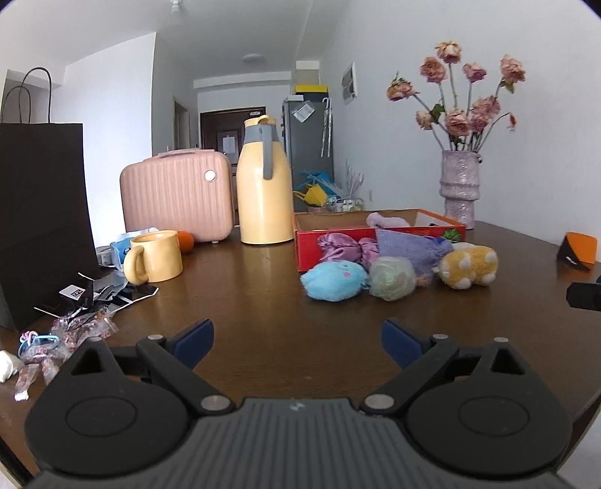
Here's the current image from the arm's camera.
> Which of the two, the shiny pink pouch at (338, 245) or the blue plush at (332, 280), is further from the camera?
The shiny pink pouch.
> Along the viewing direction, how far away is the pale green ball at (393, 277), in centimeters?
32.8 cm.
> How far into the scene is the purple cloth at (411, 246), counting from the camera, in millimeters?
397 mm.
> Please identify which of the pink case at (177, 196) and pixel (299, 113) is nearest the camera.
The pink case at (177, 196).
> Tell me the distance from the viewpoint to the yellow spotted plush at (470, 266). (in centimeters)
34.2 cm.
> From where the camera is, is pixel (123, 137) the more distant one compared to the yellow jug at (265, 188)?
Yes.
